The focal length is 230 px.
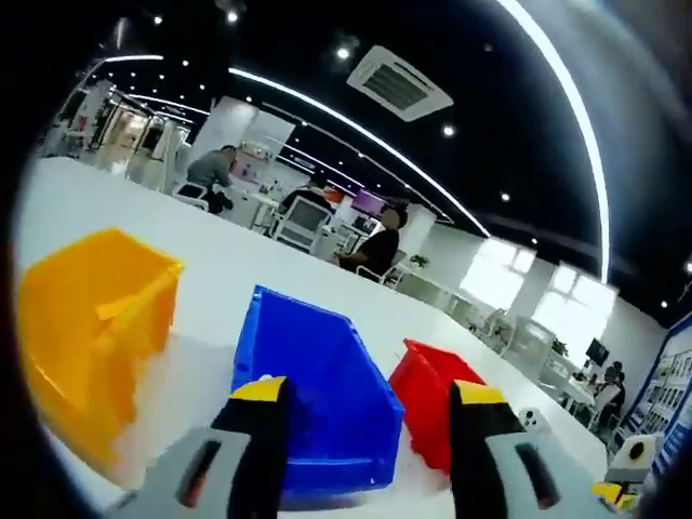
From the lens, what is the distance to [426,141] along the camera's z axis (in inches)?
115.25

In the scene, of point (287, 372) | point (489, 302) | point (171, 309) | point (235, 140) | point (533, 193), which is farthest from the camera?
point (489, 302)

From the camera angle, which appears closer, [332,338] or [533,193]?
[332,338]

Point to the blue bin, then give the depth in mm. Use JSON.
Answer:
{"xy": [324, 395], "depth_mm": 208}

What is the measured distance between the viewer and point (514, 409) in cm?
38.3

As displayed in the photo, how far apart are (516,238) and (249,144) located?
18.505 feet

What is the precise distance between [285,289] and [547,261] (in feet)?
17.263

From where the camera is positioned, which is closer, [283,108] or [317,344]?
[317,344]

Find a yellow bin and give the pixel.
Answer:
(87, 319)

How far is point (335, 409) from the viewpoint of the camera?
18.9 centimetres

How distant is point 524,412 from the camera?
29.2 centimetres

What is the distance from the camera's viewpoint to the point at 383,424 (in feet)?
0.466

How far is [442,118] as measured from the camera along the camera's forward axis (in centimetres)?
218.5

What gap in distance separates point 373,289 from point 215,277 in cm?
61.4

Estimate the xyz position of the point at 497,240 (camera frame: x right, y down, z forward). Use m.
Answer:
(3.328, -0.943, 4.847)

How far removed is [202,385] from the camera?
0.146 m

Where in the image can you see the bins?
(138, 292)

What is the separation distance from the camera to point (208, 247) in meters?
0.412

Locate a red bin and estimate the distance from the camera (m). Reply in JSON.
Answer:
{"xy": [433, 389], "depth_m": 0.214}

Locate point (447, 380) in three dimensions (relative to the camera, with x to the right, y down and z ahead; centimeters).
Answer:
(12.4, 14.8, 29.6)

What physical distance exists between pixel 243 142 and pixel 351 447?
395.6cm
